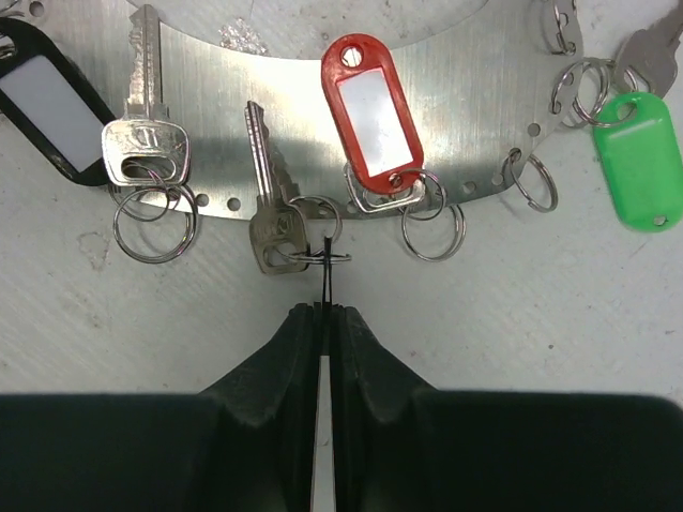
<question>To keep the green tag located at [642, 159] from colliding with the black tag located at [44, 102], which sideways direction in the image should it not be moved, left or right?</question>
<answer>Left.</answer>
<question>If I exchange the positions of the red tag located at [374, 113] and the green tag located at [642, 159], which way does the red tag located at [374, 113] travel in this photo, right or left?</question>
<answer>Right.</answer>
<question>If this image were mirrored top-to-bottom, would the red tag located at [374, 113] then be to the left or right of the black tag located at [44, 102]?</question>
<answer>Right.</answer>
